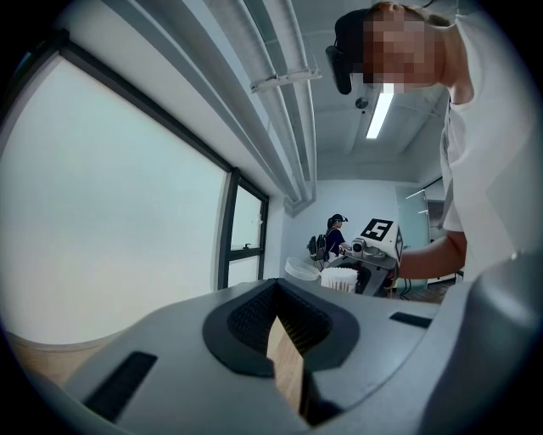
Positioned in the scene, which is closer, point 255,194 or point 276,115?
point 276,115

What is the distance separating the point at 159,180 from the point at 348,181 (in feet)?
10.88

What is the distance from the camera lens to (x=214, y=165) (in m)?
1.09

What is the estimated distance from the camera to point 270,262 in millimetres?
1921

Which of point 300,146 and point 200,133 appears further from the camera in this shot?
point 300,146

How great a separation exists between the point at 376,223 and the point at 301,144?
310.6 centimetres

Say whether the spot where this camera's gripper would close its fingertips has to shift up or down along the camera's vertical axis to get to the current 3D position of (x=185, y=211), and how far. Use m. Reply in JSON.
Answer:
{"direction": "up", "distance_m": 0.083}

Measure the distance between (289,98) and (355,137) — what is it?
1.64 meters

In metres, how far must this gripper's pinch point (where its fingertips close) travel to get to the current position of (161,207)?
0.91

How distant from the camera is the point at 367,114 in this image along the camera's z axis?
68.81 inches

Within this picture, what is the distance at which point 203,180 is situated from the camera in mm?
980

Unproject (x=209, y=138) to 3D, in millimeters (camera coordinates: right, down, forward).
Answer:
(-495, -588, 830)

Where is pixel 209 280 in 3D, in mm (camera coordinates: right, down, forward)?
(-594, 592, 1026)

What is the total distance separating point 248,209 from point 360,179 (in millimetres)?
2706

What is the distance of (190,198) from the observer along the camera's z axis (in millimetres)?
872

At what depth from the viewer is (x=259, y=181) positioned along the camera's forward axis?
157.4cm

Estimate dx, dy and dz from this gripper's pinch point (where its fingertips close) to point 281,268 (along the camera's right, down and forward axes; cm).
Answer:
(10.6, 79.9, 186.4)

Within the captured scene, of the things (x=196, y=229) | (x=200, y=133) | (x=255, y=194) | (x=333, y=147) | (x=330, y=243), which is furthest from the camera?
(x=333, y=147)

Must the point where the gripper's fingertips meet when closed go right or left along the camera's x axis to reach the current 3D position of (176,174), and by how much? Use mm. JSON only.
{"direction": "left", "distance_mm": 686}

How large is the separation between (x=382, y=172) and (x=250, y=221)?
3.25m

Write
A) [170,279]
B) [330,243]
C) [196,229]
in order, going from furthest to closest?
1. [330,243]
2. [196,229]
3. [170,279]

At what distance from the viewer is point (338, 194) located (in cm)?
277.2

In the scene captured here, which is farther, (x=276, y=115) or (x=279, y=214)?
(x=279, y=214)

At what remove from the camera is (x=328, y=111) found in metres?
1.87

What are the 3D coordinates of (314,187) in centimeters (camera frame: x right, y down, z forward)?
(70.9, -50.8, 217.9)

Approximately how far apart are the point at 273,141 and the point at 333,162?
7.943ft

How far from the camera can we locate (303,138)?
2.57m
